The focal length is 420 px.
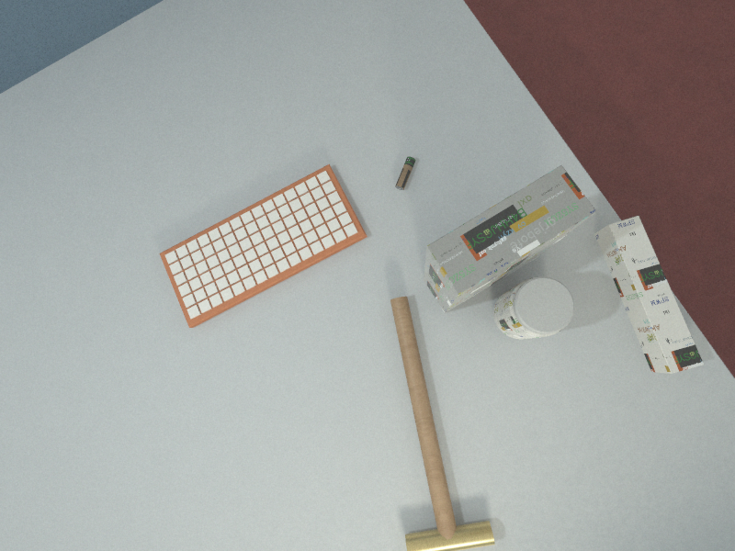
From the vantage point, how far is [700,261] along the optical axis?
1.15 m

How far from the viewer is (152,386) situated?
2.108 feet

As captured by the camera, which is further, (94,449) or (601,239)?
(94,449)

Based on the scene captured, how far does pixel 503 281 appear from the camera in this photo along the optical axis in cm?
60.9

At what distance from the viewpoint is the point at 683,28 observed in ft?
4.16

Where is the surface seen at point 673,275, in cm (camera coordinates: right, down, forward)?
(83.0, 0.1, 115.1)

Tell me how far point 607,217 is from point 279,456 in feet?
1.90

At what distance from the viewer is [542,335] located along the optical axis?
1.592 ft

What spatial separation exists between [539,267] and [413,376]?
0.24 metres

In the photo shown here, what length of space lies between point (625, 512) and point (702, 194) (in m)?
1.02

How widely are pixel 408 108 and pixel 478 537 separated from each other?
614 mm

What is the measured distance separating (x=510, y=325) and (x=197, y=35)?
0.71 metres

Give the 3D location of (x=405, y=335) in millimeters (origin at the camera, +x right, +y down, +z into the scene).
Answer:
(53, 83, 587)

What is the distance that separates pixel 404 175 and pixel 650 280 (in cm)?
35.7

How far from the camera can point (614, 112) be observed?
1.25 m

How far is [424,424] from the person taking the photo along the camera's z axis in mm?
564

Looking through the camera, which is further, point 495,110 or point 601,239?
point 495,110

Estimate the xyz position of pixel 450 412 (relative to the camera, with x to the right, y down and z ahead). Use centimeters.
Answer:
(11.5, 19.0, 58.7)

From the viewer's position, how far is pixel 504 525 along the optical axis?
55.5cm

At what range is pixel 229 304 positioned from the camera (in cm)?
63.6
